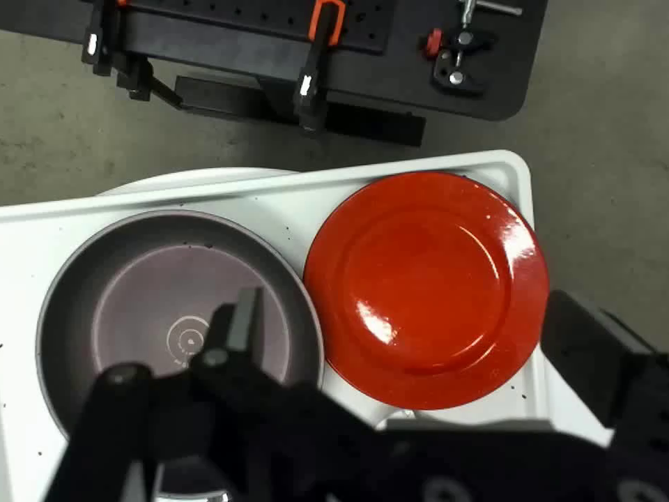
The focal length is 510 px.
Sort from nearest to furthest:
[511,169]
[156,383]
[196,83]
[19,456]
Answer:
[156,383]
[511,169]
[19,456]
[196,83]

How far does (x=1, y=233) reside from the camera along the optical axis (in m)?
0.583

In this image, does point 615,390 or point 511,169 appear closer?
point 615,390

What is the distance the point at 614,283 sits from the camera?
4.189 ft

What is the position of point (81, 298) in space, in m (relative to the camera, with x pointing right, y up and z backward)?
(-0.279, -0.052, -0.549)

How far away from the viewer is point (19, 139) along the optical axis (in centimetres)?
129.5

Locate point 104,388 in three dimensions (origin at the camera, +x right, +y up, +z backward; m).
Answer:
(-0.047, -0.028, -0.102)

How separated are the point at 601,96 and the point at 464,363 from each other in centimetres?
97.3

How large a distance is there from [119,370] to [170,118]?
4.235ft

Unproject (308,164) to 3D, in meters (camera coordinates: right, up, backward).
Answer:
(-0.067, 0.219, -1.285)

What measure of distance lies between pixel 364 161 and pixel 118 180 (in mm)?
637

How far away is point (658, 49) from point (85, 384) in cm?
137.3

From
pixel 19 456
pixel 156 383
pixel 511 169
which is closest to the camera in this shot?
pixel 156 383

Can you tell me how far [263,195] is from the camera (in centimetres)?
56.6

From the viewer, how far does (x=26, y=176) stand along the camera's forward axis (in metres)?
1.300

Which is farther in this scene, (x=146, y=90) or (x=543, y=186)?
(x=543, y=186)

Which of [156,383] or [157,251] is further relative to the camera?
[157,251]

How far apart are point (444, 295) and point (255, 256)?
20.6 cm

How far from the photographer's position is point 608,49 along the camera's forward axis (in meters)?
1.233

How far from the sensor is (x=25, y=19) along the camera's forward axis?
492 mm

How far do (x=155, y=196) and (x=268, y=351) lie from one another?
213mm

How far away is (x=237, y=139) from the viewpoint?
1.287 metres

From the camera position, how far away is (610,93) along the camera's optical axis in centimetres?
124.3
